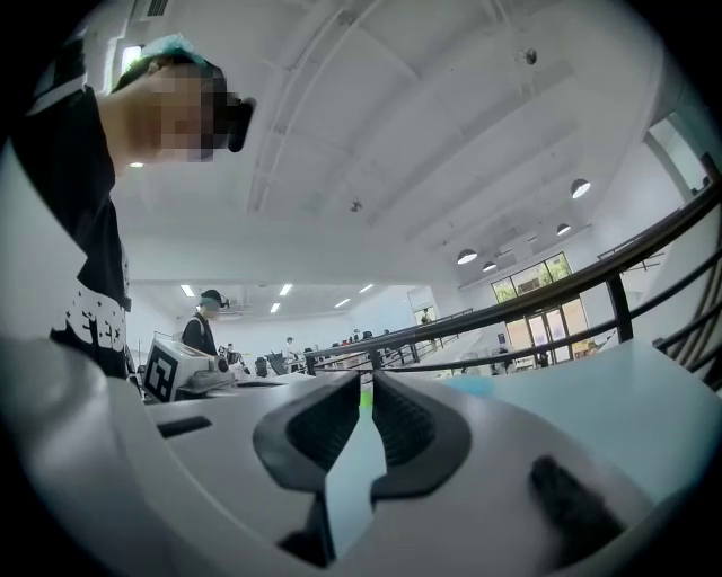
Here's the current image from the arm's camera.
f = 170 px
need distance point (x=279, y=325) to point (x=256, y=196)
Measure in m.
4.5 m
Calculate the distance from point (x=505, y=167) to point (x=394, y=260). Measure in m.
4.0 m
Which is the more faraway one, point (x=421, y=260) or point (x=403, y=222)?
Point (x=421, y=260)
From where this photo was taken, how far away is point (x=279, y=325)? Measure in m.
5.7 m
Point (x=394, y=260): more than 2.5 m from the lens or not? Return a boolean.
True
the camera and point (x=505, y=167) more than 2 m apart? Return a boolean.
True
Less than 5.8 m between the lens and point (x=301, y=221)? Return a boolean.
True
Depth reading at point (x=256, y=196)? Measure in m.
2.4 m
